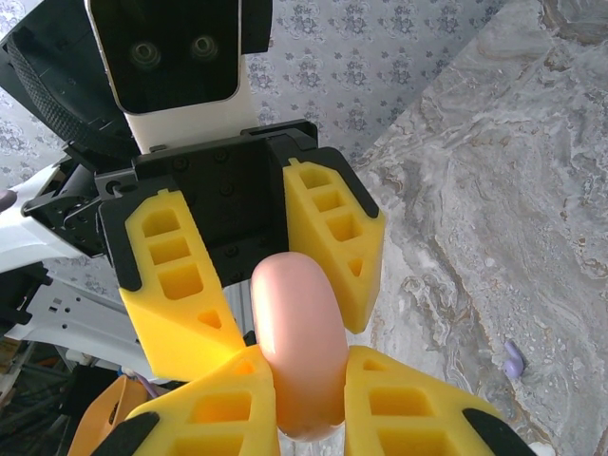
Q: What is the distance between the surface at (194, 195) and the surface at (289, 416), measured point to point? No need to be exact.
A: That's roughly 4 inches.
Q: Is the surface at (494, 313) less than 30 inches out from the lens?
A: yes
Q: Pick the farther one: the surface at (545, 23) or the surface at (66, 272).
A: My answer is the surface at (66, 272).
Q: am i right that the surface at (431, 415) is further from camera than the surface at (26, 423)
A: no
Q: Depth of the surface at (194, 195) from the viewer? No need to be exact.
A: The camera is 6 inches from the surface at (194, 195).
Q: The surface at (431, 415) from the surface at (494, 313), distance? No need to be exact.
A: 14 inches or so.
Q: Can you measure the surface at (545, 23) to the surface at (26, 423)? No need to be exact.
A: I'd say 148 inches.
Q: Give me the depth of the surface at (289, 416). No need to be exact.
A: Approximately 3 inches.
